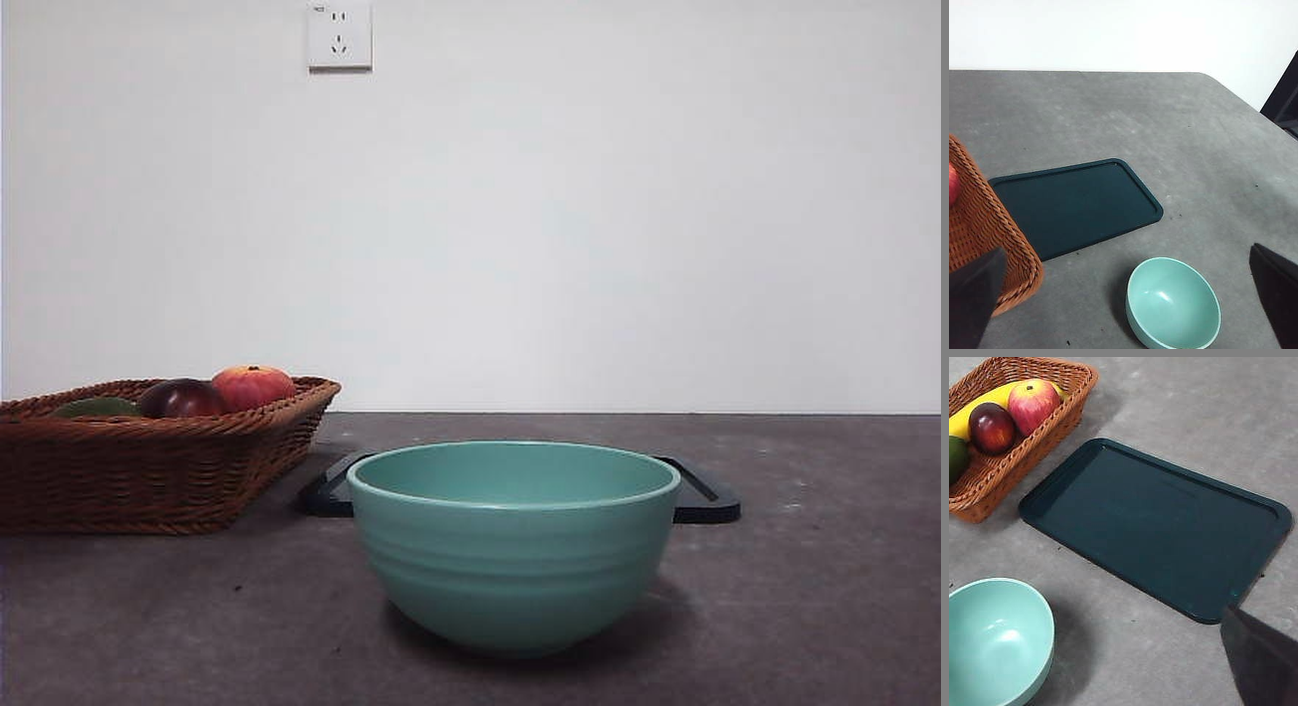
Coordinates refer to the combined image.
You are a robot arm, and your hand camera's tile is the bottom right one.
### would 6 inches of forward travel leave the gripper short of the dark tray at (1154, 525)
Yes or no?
yes

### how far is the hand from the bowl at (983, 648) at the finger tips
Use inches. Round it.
roughly 12 inches

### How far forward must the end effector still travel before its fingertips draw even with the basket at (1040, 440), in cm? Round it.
roughly 43 centimetres

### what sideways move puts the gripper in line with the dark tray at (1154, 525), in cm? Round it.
right by 9 centimetres

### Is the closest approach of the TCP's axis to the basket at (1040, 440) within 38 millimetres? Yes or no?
no

